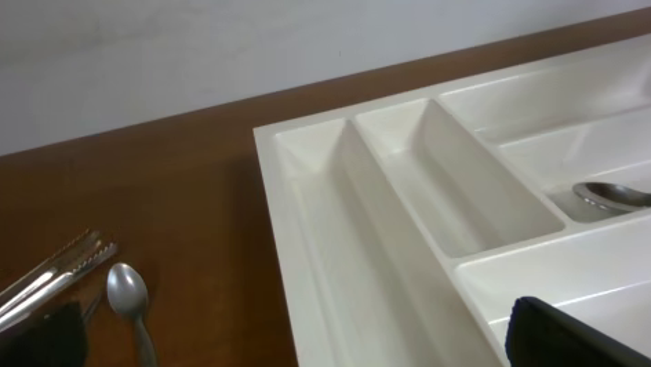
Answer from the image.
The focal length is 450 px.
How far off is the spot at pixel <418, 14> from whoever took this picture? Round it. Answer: Approximately 60 centimeters.
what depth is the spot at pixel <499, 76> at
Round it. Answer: Approximately 44 centimeters.
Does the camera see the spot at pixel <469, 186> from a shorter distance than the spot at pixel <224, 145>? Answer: Yes.
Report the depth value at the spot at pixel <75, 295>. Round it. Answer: Approximately 35 centimeters.
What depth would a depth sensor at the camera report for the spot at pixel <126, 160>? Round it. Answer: Approximately 52 centimeters.
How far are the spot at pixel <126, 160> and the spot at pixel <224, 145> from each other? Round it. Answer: Approximately 12 centimeters.
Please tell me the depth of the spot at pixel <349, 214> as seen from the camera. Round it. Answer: Approximately 38 centimeters.
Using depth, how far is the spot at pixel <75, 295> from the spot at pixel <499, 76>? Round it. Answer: Approximately 43 centimeters.
